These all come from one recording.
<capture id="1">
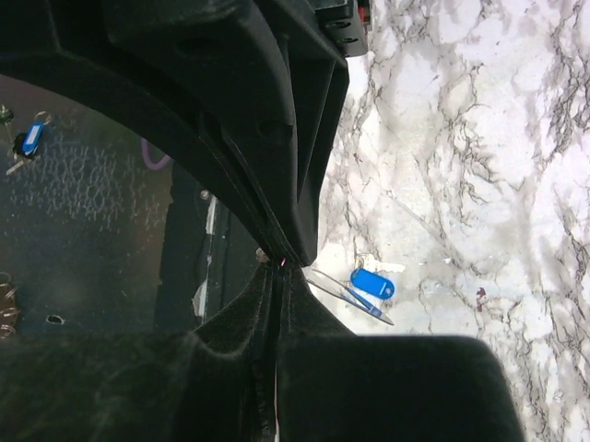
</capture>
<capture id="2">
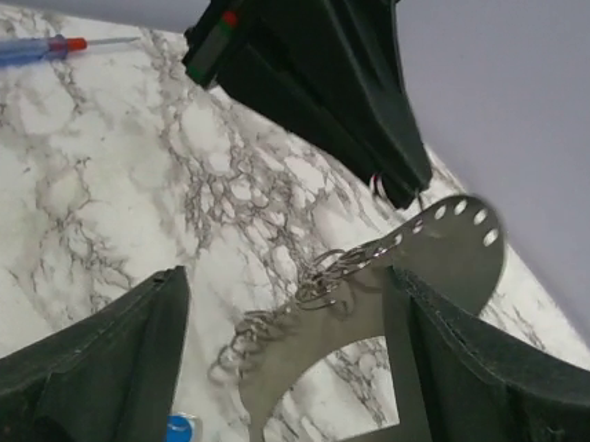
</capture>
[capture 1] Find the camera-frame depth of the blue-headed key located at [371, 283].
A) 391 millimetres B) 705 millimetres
A

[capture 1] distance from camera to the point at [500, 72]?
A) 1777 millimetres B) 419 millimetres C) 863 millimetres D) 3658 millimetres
B

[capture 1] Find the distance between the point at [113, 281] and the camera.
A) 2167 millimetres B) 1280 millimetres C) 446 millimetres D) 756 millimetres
C

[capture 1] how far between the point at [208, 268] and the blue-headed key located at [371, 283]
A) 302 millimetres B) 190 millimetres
B

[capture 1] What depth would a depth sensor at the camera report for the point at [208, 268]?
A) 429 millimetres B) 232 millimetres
A

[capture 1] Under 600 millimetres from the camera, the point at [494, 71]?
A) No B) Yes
B

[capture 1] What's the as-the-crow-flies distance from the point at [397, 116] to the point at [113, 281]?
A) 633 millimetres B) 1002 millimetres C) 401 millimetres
C

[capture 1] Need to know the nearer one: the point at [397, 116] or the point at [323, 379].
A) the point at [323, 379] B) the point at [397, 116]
A

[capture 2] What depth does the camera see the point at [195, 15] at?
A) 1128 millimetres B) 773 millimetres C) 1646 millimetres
B

